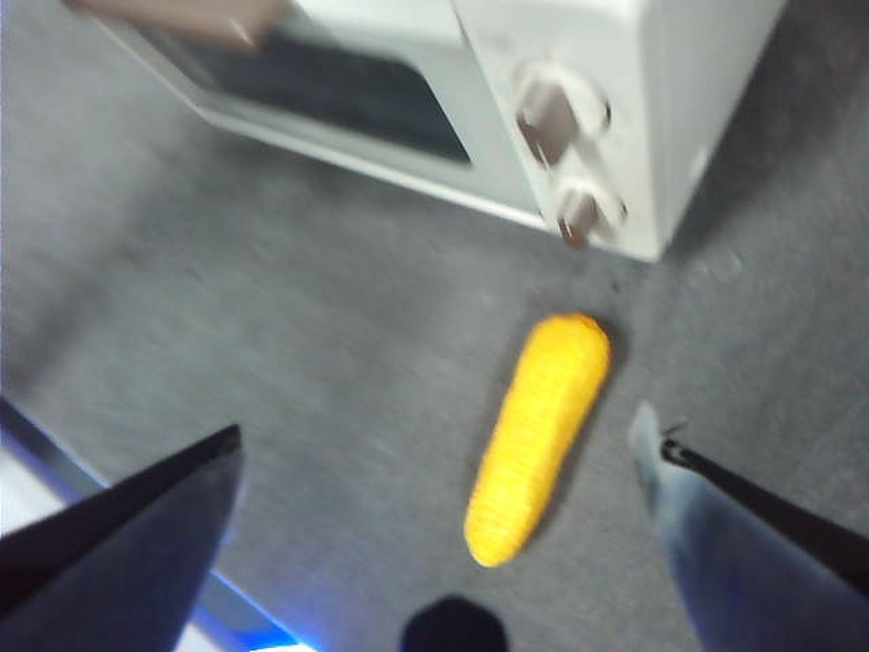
Input: Does the corn at pixel <562, 366> lie closer than 7.4cm to the tips of the claw?
Output: no
